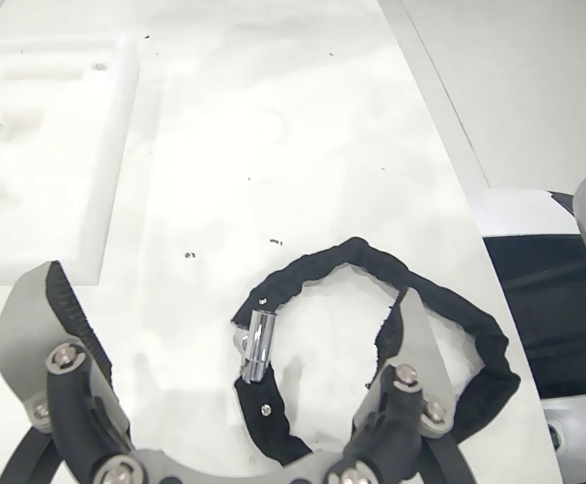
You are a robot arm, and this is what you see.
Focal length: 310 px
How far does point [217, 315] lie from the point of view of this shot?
~25.1 centimeters.

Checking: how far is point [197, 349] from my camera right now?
~23.4 centimeters.

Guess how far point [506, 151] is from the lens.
~139.9 centimeters.

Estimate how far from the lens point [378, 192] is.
~35.0 centimeters.

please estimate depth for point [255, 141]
~35.7 centimeters.

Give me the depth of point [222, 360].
~23.5 centimeters.

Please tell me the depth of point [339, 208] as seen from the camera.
~33.1 centimeters.

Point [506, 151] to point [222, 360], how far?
~153.9 centimeters.

